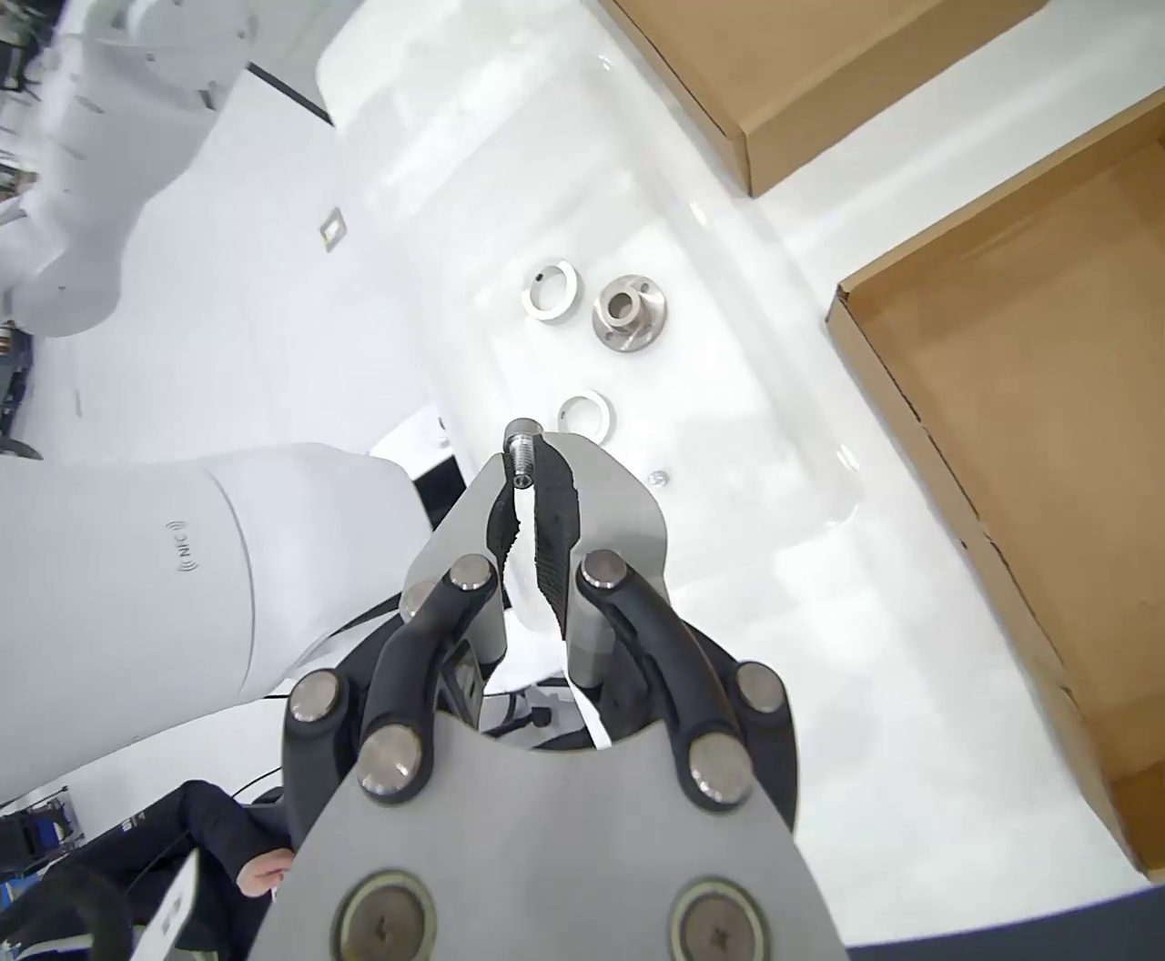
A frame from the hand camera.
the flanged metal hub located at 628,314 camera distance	30 centimeters
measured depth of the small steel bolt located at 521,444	13 centimeters
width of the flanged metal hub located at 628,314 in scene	6 centimeters
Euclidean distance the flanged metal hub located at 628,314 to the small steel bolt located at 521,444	21 centimeters
